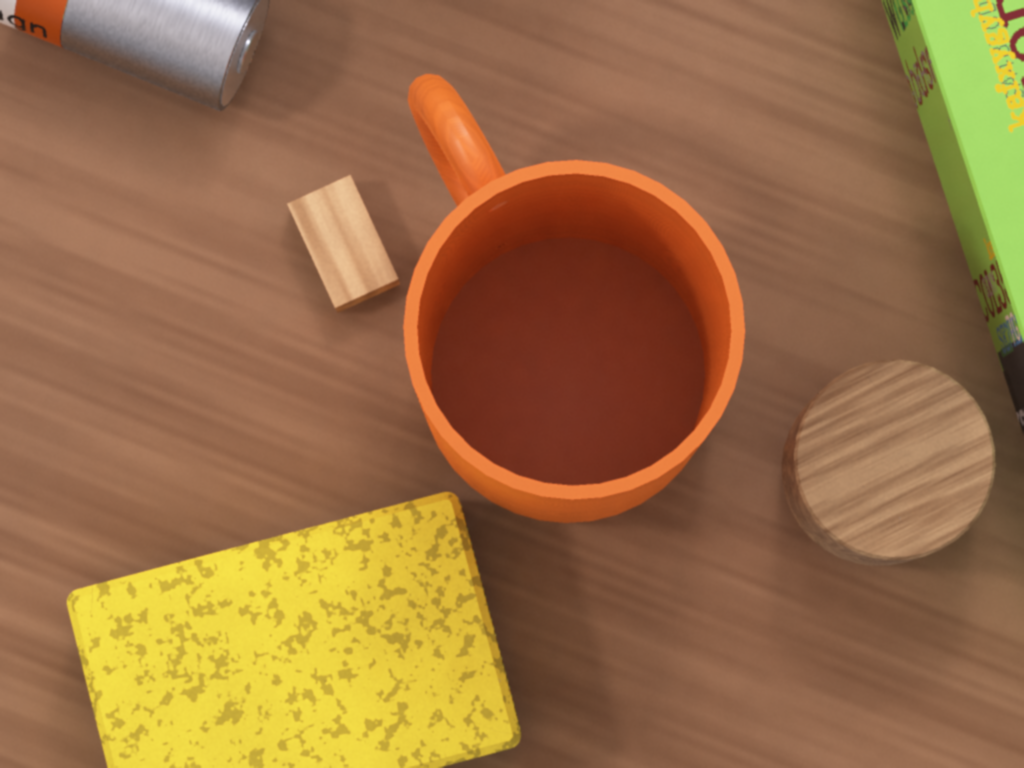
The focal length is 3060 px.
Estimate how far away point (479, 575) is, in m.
0.76
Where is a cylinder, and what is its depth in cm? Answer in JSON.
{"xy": [888, 463], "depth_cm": 74.1}
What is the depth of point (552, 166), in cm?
68.1
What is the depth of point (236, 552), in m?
0.74
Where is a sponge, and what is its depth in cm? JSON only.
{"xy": [303, 651], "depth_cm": 74.2}
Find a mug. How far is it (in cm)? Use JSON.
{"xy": [565, 325], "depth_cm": 77.9}
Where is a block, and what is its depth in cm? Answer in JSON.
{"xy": [343, 243], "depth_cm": 77.4}
